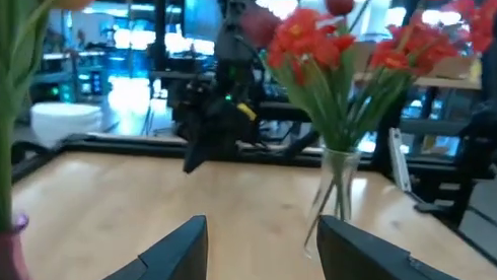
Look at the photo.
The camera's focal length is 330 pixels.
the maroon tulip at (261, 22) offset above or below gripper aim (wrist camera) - 0.092 m up
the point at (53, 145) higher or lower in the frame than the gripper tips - higher
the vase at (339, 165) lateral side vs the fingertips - right
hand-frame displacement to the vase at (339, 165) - 0.112 m right; 0.061 m down; 0.268 m forward
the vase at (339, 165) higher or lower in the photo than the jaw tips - higher
